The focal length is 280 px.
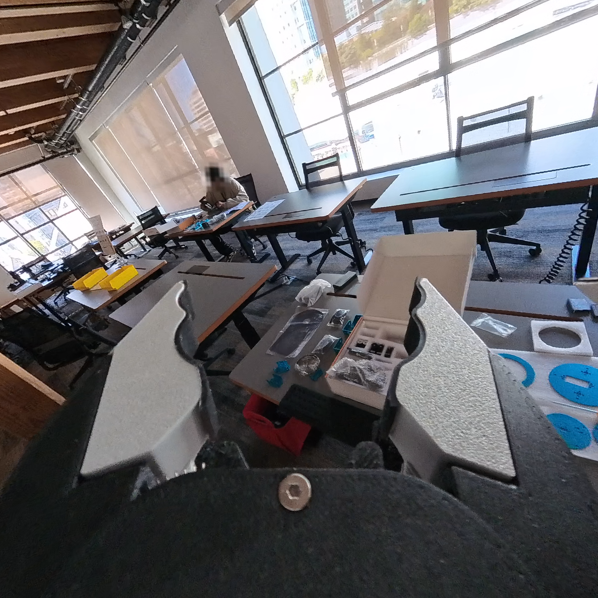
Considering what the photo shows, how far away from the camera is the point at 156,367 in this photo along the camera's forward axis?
81mm

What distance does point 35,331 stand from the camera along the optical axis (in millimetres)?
2518

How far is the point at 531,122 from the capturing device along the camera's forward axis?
1770mm

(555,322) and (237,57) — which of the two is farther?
(237,57)

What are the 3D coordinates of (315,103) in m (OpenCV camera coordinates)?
(0.233, -2.746, 3.893)

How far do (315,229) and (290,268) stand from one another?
3.566 feet

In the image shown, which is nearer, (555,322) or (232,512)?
(232,512)

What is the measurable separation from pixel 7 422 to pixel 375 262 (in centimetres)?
244.1

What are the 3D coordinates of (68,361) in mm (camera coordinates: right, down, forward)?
(-2270, 620, 2764)

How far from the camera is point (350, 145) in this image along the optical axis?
3.994 metres

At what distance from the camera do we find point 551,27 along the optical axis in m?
2.371

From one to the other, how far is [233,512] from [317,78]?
4688 mm

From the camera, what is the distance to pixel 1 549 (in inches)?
1.88

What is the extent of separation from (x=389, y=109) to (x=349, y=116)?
0.546 meters

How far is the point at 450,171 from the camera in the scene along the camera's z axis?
1895mm

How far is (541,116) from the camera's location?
9.029 ft

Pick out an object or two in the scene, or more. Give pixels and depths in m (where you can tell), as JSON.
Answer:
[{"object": "grey table", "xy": [255, 365], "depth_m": 1.153}, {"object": "seated person", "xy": [223, 191]}, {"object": "red bin", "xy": [277, 426]}, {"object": "open white kit box", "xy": [398, 312], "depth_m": 0.961}]

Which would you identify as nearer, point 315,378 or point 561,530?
point 561,530
